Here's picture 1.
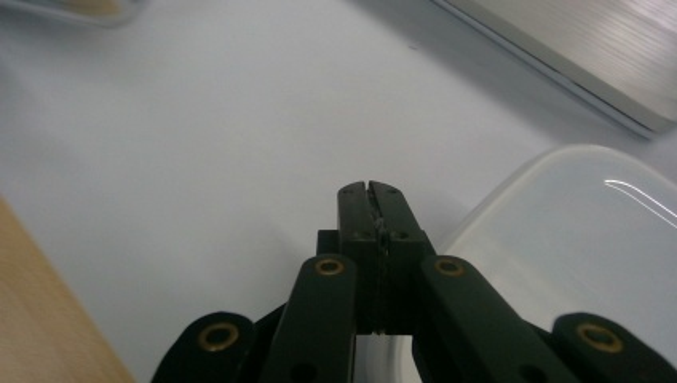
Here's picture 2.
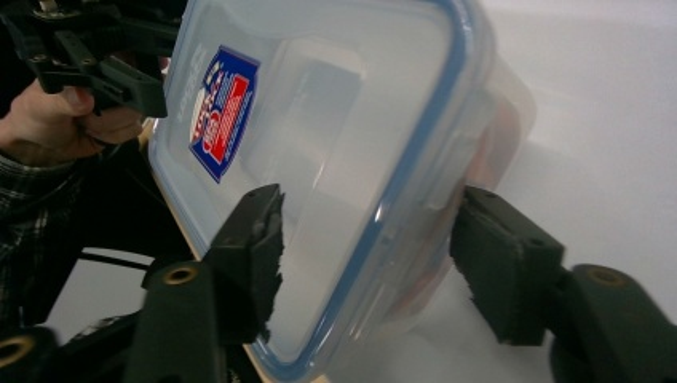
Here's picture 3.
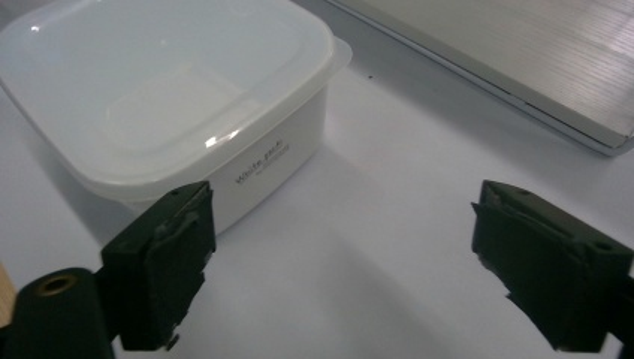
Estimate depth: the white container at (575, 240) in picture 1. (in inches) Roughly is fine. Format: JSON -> {"estimate_in": 7}
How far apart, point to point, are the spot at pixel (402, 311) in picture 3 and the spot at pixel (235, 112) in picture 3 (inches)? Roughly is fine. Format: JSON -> {"estimate_in": 4}
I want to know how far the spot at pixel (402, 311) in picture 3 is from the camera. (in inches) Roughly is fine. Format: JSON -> {"estimate_in": 6}
